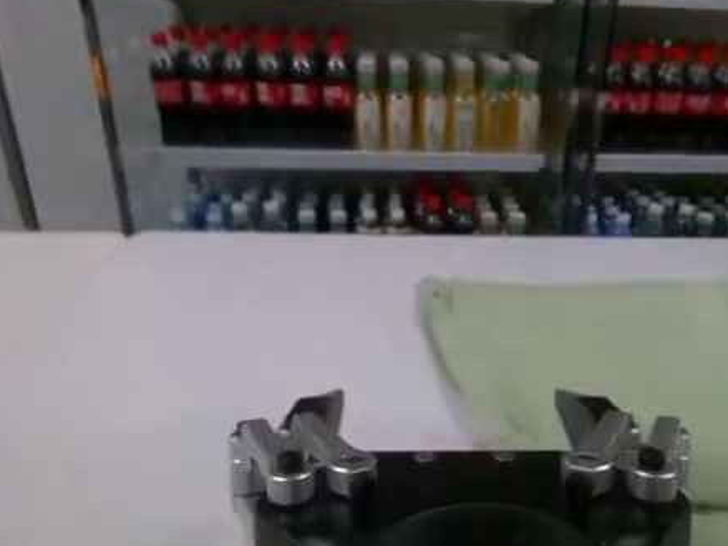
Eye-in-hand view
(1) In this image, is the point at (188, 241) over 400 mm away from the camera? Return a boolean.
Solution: true
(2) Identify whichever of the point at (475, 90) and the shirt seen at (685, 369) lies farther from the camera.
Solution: the point at (475, 90)
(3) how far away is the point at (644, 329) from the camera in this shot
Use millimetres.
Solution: 412 mm
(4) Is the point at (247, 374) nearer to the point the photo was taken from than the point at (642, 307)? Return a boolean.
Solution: true
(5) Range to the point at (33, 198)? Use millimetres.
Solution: 1986 mm
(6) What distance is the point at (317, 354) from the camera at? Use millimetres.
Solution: 391 mm
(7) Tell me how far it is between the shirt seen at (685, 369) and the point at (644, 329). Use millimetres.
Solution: 51 mm
